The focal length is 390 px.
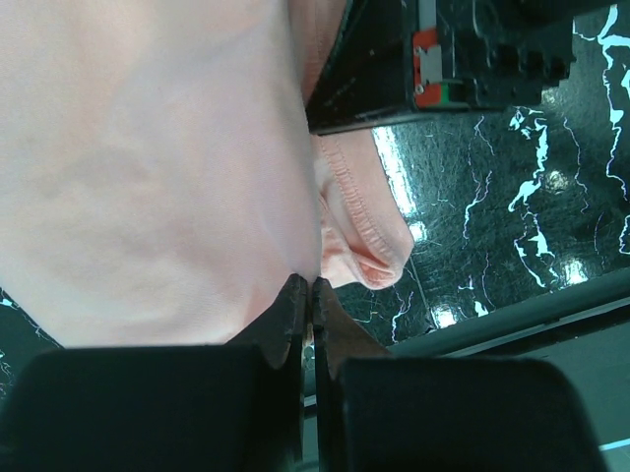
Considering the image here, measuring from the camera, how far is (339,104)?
6.51 inches

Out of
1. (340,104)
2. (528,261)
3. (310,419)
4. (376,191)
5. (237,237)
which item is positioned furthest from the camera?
(528,261)

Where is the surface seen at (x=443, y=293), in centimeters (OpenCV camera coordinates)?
(8.4, 3.6, 25.2)

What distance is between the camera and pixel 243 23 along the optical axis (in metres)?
0.160

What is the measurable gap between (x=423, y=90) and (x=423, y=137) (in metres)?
0.106

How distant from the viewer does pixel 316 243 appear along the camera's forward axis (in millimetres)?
158

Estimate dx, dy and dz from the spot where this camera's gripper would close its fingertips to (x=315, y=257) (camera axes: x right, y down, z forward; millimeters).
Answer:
(2, -12, 6)

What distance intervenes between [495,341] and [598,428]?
0.126 m

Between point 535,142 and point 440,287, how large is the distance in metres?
0.103

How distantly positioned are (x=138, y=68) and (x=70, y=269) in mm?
109

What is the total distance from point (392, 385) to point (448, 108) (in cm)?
10.8

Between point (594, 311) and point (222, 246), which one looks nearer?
point (222, 246)

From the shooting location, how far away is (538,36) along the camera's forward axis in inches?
4.72

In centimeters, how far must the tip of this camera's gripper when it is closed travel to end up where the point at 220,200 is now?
6.9

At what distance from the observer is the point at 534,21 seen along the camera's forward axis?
11.1cm

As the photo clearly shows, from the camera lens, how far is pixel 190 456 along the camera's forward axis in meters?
0.029

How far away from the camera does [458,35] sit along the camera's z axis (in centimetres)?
9.9

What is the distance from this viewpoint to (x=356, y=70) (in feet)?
0.502

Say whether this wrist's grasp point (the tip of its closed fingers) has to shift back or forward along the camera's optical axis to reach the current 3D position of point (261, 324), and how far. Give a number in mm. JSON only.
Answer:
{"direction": "back", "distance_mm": 52}

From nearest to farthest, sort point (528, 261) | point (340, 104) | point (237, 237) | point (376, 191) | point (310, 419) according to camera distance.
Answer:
1. point (310, 419)
2. point (340, 104)
3. point (237, 237)
4. point (376, 191)
5. point (528, 261)

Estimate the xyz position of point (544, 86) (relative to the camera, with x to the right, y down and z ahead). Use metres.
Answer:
(0.082, -0.055, 0.137)

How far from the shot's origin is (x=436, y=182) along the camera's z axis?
0.221 meters

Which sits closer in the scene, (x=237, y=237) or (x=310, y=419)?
(x=310, y=419)

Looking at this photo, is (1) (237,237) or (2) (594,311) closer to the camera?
(1) (237,237)

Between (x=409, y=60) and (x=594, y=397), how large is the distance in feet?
1.007

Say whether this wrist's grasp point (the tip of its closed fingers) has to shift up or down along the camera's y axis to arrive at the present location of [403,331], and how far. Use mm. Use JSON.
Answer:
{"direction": "down", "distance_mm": 45}

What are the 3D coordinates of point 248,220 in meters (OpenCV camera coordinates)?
(-0.032, -0.009, 0.182)
